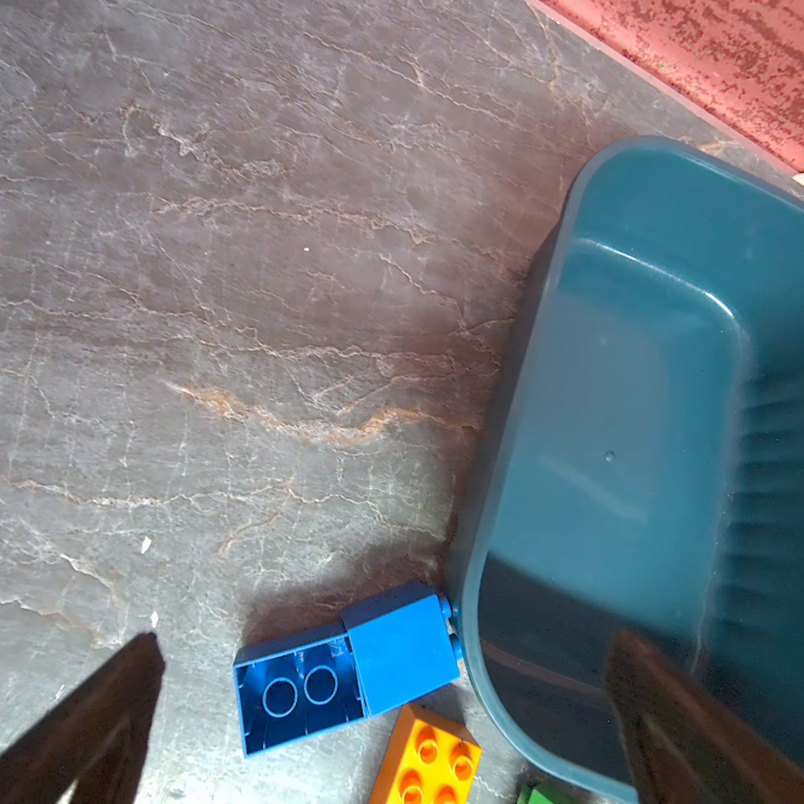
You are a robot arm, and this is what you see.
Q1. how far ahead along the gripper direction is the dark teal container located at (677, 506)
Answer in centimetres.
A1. 12.8 cm

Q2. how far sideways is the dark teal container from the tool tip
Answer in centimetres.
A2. right: 15.9 cm

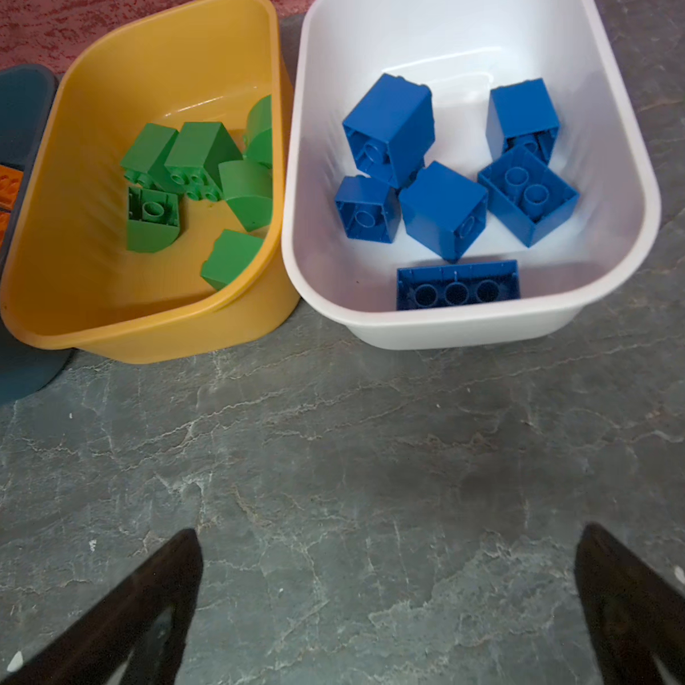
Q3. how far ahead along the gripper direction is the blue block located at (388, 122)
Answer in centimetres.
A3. 15.9 cm

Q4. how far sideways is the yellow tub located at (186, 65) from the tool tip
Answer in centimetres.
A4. left: 15.3 cm

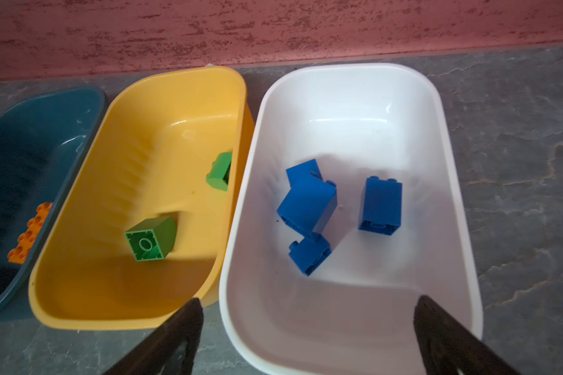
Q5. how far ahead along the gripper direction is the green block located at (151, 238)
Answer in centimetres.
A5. 11.2 cm

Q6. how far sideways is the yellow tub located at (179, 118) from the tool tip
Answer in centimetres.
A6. left: 17.0 cm

